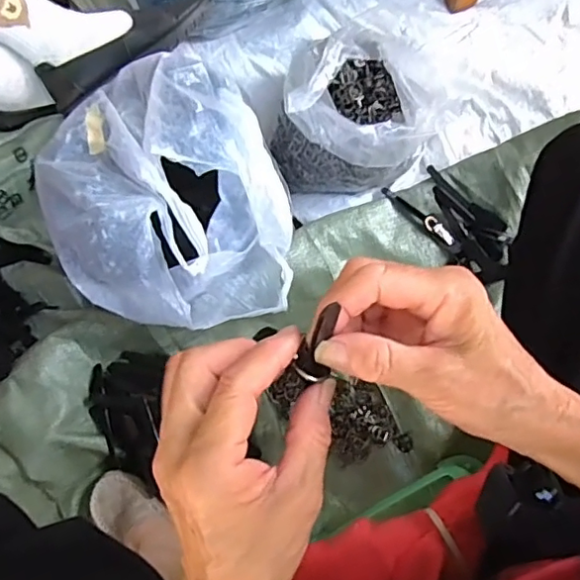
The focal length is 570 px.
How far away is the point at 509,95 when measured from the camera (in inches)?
30.63

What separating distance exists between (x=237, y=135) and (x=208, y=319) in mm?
206

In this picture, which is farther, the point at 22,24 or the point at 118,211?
the point at 22,24

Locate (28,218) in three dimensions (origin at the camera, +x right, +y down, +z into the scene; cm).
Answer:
(-35.7, -9.8, 77.3)

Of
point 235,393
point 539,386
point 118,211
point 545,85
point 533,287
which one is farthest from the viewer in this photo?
point 545,85

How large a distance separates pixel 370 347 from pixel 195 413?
0.078m

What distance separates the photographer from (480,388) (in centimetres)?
24.2

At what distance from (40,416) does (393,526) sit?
40.3 cm

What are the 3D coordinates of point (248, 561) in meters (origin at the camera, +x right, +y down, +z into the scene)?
(-0.016, 0.109, 0.227)

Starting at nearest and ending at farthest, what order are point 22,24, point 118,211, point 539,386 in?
1. point 539,386
2. point 118,211
3. point 22,24

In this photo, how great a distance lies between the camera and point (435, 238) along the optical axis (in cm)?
71.6

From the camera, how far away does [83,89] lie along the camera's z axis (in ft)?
2.340

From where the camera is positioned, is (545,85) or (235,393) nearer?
(235,393)

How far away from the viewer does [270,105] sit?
775mm

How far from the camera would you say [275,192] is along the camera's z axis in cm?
61.4

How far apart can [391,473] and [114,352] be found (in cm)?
37.0

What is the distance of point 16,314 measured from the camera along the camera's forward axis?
71.5cm

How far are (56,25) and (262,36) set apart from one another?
275mm

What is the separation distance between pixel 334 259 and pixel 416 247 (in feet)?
0.352

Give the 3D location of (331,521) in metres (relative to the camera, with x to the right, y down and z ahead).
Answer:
(0.048, 0.272, 0.668)

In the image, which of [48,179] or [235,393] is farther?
[48,179]

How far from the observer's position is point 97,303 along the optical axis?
620 mm

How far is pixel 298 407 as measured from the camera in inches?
9.84
